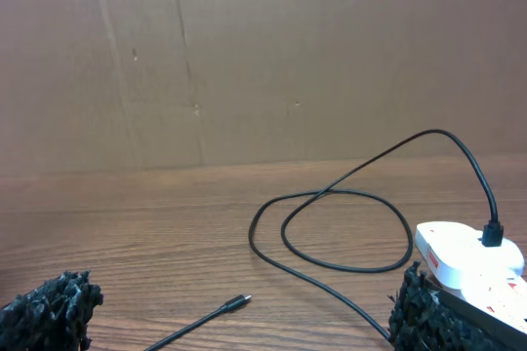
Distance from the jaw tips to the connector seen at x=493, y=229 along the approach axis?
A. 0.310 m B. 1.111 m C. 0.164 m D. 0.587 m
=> C
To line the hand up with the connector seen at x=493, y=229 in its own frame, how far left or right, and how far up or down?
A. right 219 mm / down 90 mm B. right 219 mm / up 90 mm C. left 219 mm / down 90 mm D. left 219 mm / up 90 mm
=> A
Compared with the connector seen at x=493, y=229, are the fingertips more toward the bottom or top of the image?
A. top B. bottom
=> B
